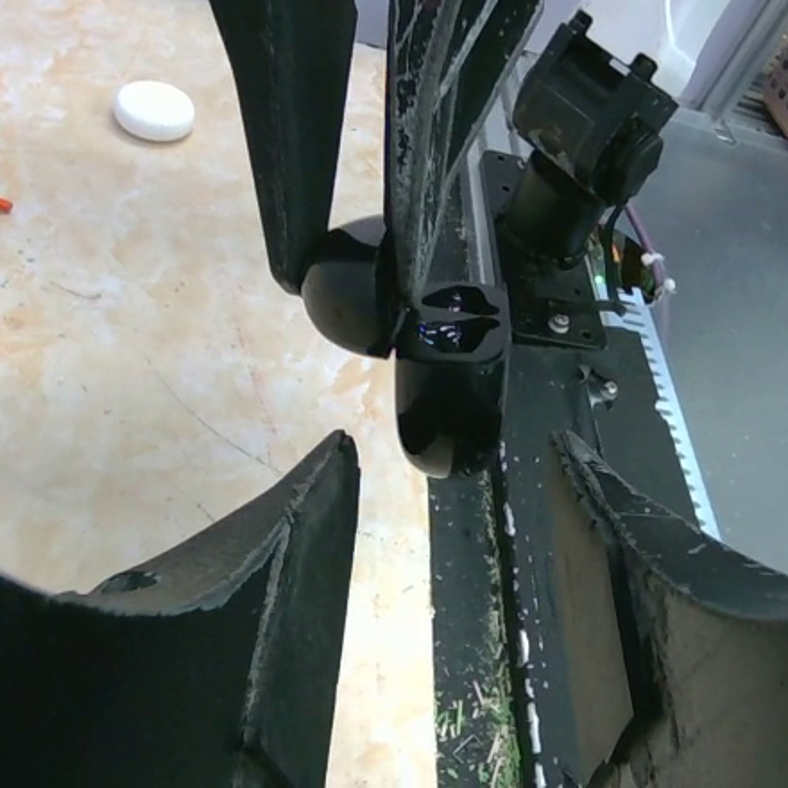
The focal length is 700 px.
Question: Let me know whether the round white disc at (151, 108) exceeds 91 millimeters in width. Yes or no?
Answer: no

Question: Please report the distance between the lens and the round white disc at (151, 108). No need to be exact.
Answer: roughly 45 centimeters

